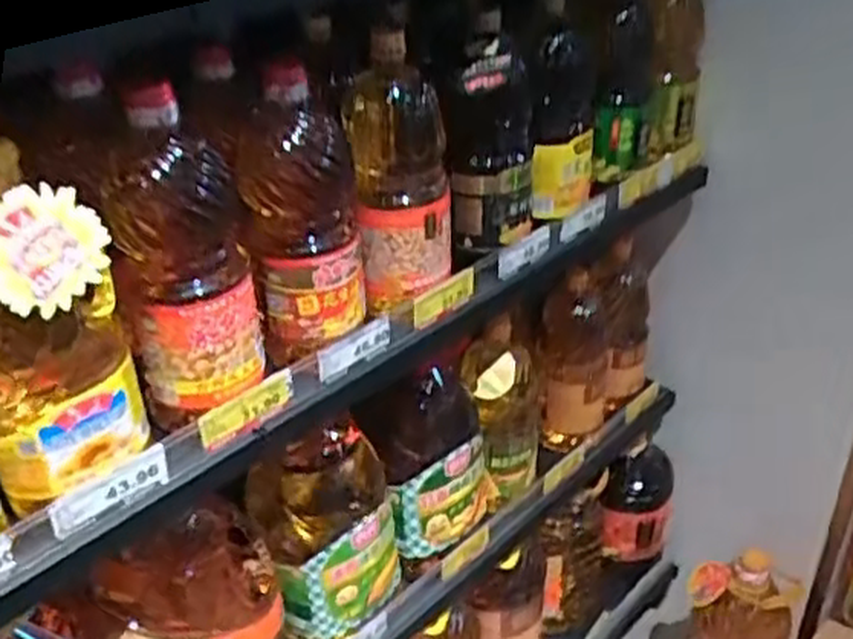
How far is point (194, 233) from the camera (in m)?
0.69
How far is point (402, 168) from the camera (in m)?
0.82
